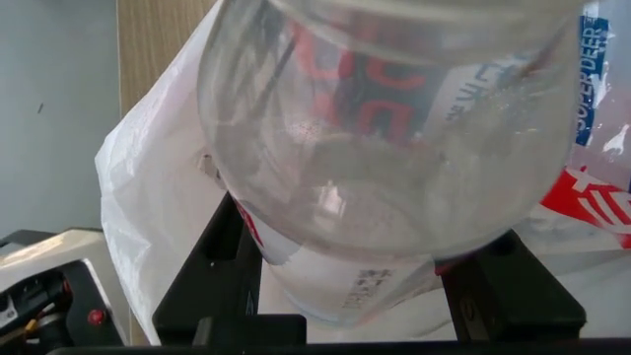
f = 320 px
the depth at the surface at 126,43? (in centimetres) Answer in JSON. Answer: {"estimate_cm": 21.3}
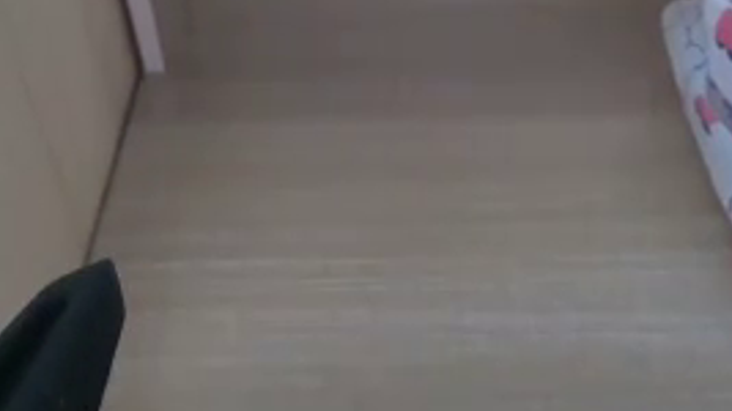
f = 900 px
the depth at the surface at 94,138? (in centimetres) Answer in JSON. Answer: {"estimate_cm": 51.0}
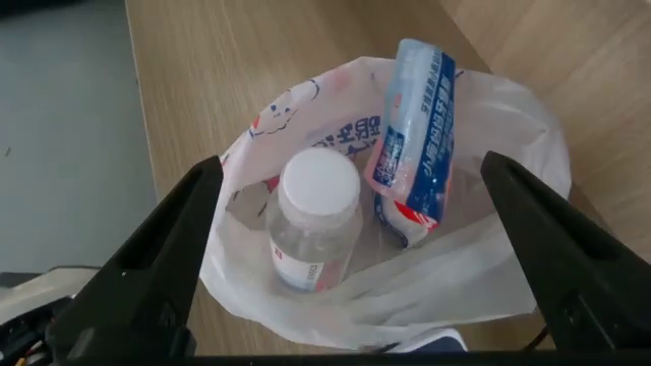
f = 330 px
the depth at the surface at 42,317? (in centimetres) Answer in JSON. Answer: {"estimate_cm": 73.9}
